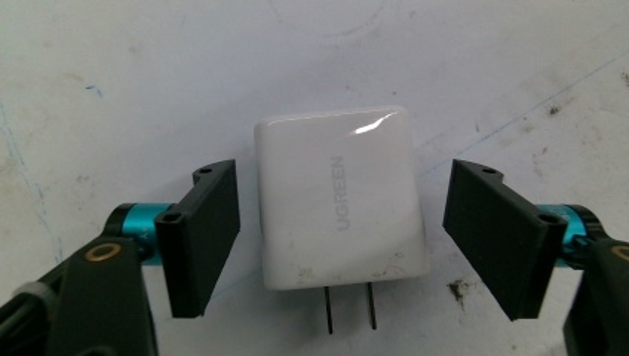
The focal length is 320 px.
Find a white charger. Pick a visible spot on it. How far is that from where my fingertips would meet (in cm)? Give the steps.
Where the fingertips would meet: pixel (342, 199), depth ~ 11.4 cm
White charger: pixel (340, 206), depth ~ 9.2 cm
Forward = object depth - fingertip depth = 9.2 - 11.4 = -2.2 cm
Right of the fingertips ~ -0.2 cm
Down from the fingertips ~ 0.1 cm
Total distance = sqrt(forward**2 + right**2 + down**2) = sqrt((-2.2)**2 + (-0.2)**2 + 0.1**2) = 2.2 cm
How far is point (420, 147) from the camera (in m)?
0.12
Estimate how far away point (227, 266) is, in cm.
11.2
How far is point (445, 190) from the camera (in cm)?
11.5
